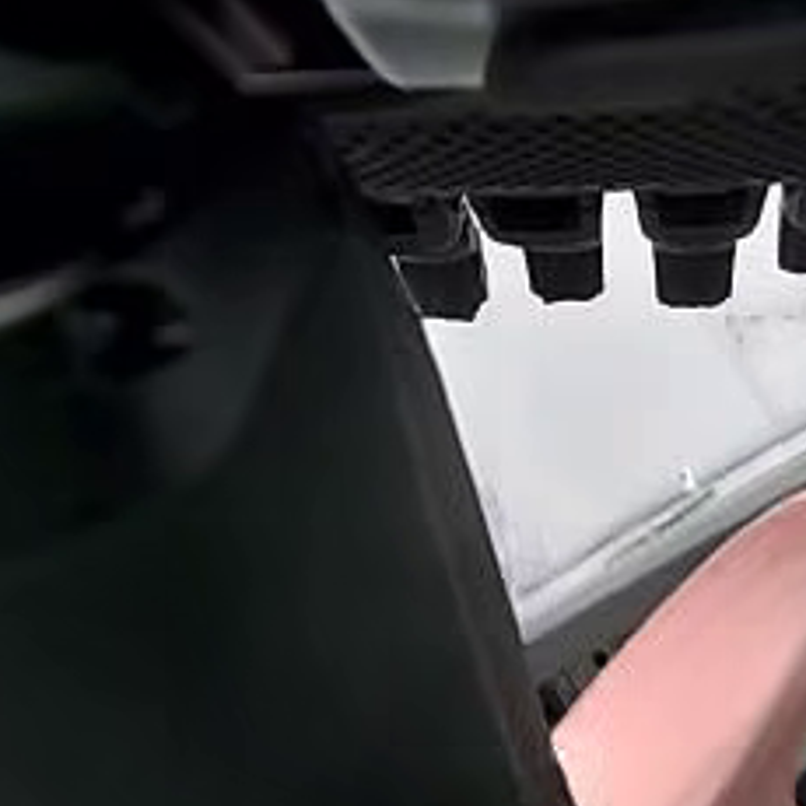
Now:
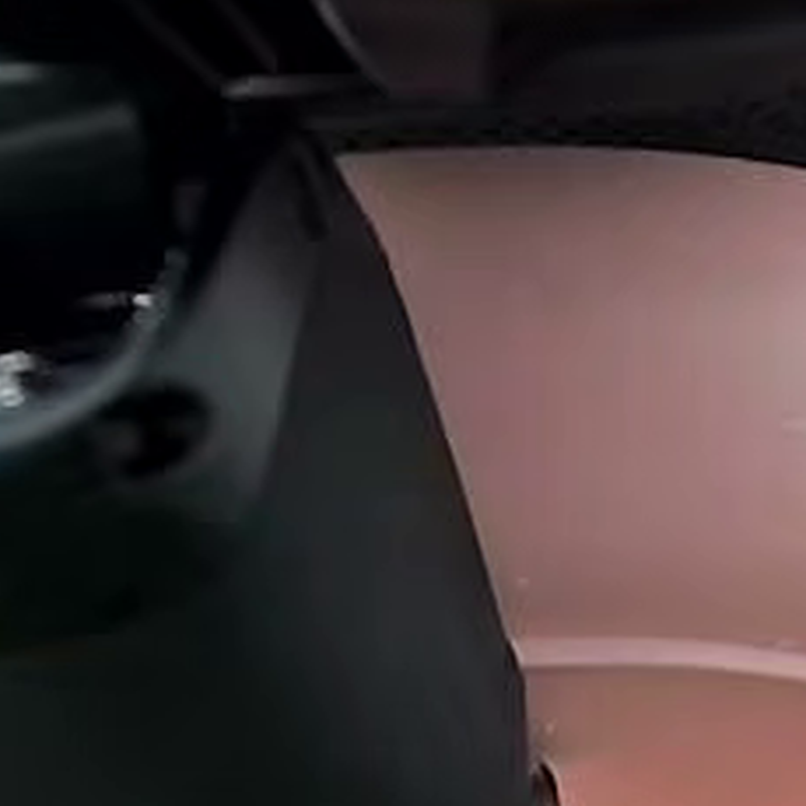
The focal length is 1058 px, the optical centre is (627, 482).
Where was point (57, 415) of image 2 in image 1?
on the gripper
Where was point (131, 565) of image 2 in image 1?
on the gripper
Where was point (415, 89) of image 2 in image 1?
on the gripper
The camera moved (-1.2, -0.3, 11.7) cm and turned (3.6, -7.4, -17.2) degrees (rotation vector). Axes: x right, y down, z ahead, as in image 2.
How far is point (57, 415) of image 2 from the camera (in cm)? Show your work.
In image 1: it moves with the camera, so can't triangulate
Depth ≈ 4.4 cm
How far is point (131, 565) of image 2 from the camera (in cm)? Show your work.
In image 1: it moves with the camera, so can't triangulate
Depth ≈ 4.8 cm
